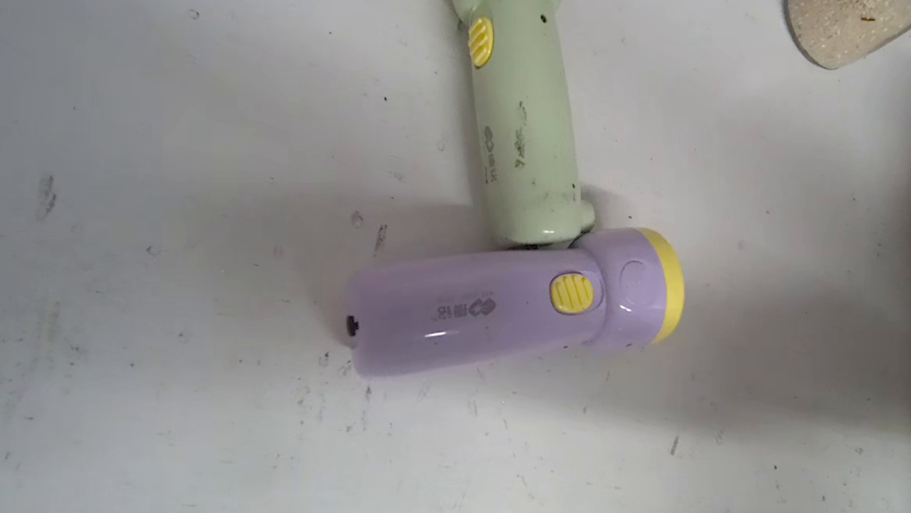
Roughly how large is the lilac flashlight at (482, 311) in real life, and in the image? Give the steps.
Real span ≈ 12.0 cm
Edge pixels: (347, 333), (682, 279)
Span in the image = √((682 - 347)² + (333 - 279)²) = 339 px
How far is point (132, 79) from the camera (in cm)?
16.9
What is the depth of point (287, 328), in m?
0.179
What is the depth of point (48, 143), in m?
0.158
